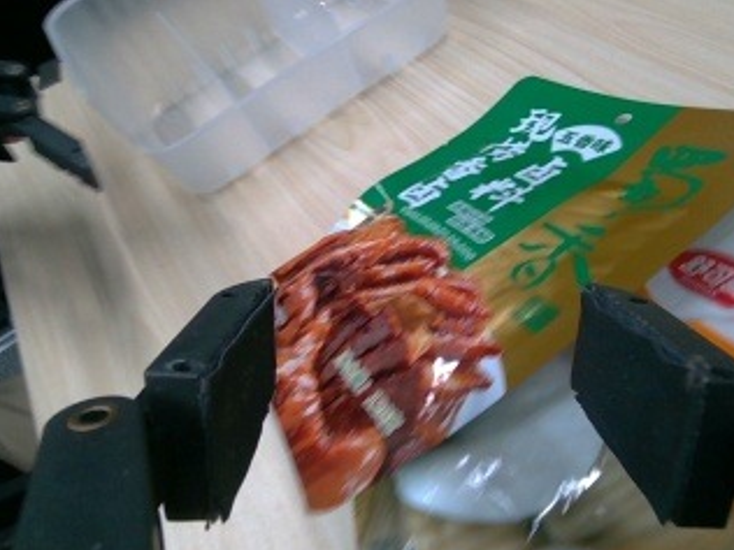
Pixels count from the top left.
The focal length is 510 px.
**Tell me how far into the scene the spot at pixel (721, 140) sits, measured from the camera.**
Approximately 0.201 meters

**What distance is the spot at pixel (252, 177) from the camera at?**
Approximately 0.335 meters

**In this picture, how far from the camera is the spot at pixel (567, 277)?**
Approximately 0.190 meters

